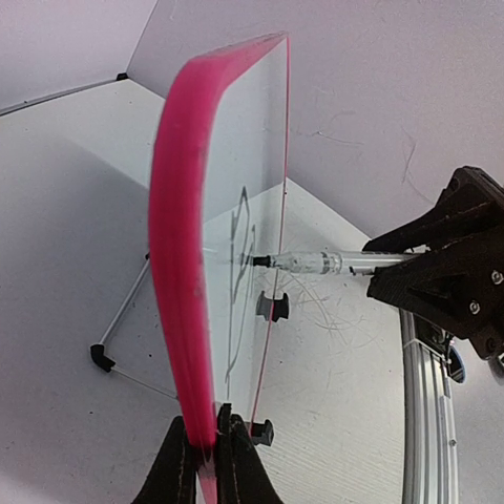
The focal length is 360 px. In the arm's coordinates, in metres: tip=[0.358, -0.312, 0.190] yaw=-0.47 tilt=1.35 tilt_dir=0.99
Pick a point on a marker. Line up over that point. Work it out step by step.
Marker: at (320, 263)
Spot straight below the gripper: (101, 501)
Gap right in the picture ≈ 0.032 m
Gap up in the picture ≈ 0.057 m
Picture right, in the arm's axes = (cos(yaw), sin(yaw)) = (cos(-0.47), sin(-0.47)) = (0.892, -0.453)
Picture up, in the arm's axes = (-sin(yaw), cos(yaw)) = (0.453, 0.892)
Move = gap right · picture right + gap up · picture up = 0.032 · (0.892, -0.453) + 0.057 · (0.453, 0.892) = (0.054, 0.036) m
New position = tip + move = (0.358, -0.312) + (0.054, 0.036) = (0.412, -0.276) m
Distance to move = √(0.054² + 0.036²) = 0.065 m
Lined up already (within 0.02 m)? 0.065 ≥ 0.02, so no
